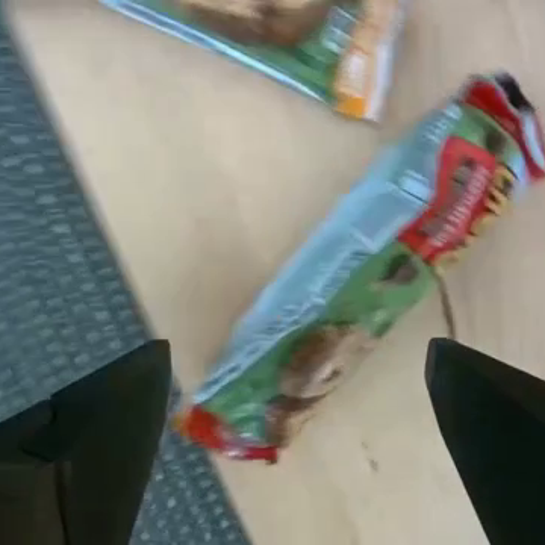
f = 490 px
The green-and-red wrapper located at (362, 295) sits 1.2in from the gripper's fingertips.
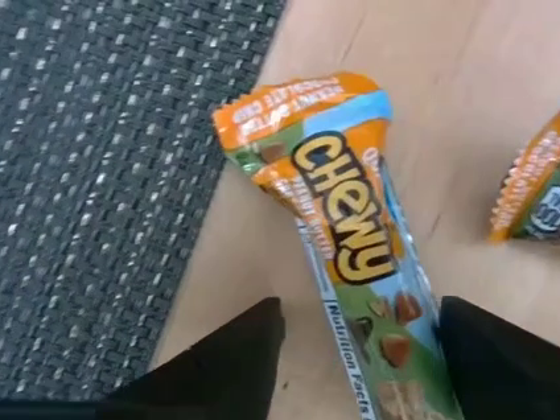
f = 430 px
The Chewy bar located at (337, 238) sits 1.3in from the gripper's fingertips.
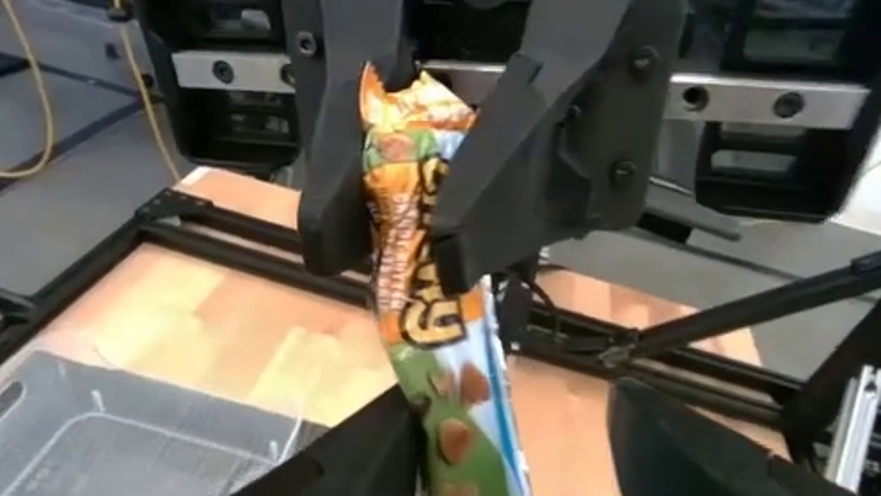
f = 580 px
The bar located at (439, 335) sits 0.9in from the gripper's fingertips.
